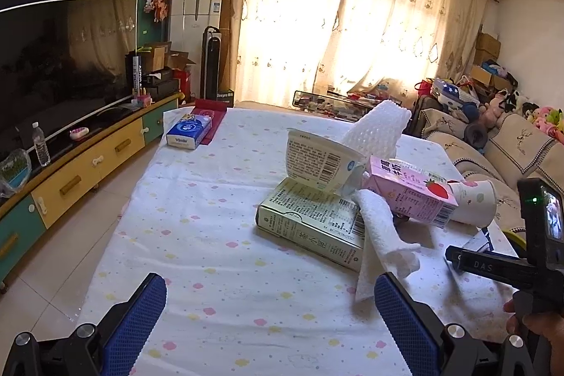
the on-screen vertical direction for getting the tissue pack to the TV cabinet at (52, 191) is down
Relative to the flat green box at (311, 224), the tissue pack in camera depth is farther.
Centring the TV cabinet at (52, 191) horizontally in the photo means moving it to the right.
